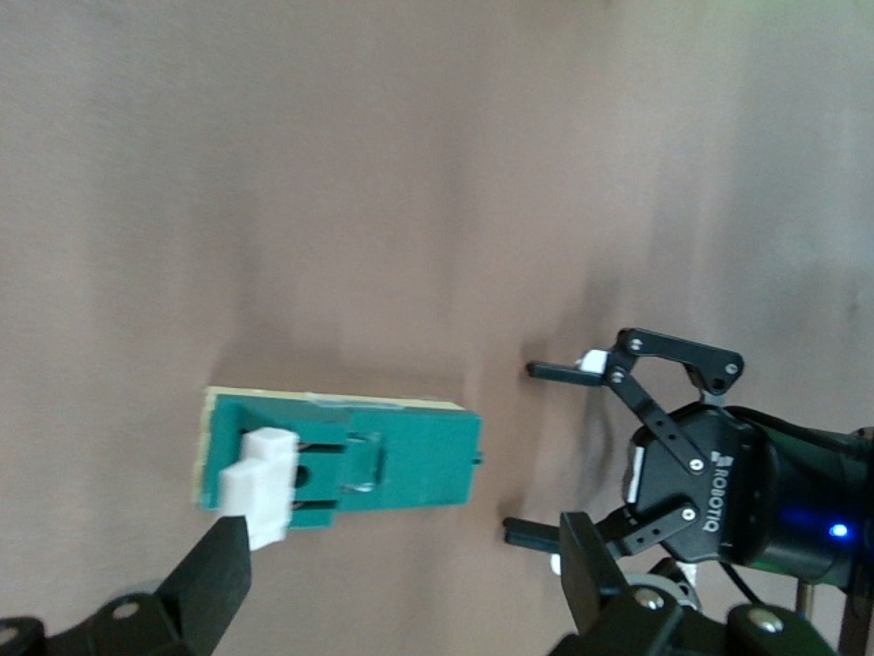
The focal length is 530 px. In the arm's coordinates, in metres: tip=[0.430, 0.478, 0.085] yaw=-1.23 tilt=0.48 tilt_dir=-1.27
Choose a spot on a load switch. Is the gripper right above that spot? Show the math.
Load switch: pixel (396, 458)
Where the gripper would land: (347, 461)
Error right in the image ≈ 0.024 m
Error up in the image ≈ -0.004 m
Image right, in the arm's axes = (cos(yaw), sin(yaw)) = (cos(-1.23), sin(-1.23)) = (0.334, -0.942)
Image up, in the arm's axes = (-sin(yaw), cos(yaw)) = (0.942, 0.334)
Move = error right × image right + error up × image up = 0.024 × (0.334, -0.942) + (-0.004) × (0.942, 0.334) = (0.004, -0.024) m
Target = tip + move = (0.430, 0.478) + (0.004, -0.024) = (0.434, 0.454) m
Distance to move = √(0.004² + (-0.024)²) = 0.024 m
Lined up (within 0.02 m)? 0.024 ≥ 0.02, so no
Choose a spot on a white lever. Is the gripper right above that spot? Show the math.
White lever: pixel (261, 487)
Where the gripper would land: (347, 461)
Error right in the image ≈ -0.038 m
Error up in the image ≈ 0.009 m, ignoring height (the point only appears below the landing spot because of the viewpoint)
Image right, in the arm's axes = (cos(yaw), sin(yaw)) = (cos(-1.23), sin(-1.23)) = (0.334, -0.942)
Image up, in the arm's axes = (-sin(yaw), cos(yaw)) = (0.942, 0.334)
Move = error right × image right + error up × image up = -0.038 × (0.334, -0.942) + 0.009 × (0.942, 0.334) = (-0.004, 0.039) m
Target = tip + move = (0.430, 0.478) + (-0.004, 0.039) = (0.426, 0.517) m
Distance to move = √((-0.004)² + 0.039²) = 0.039 m
Lined up (within 0.02 m)? 0.039 ≥ 0.02, so no
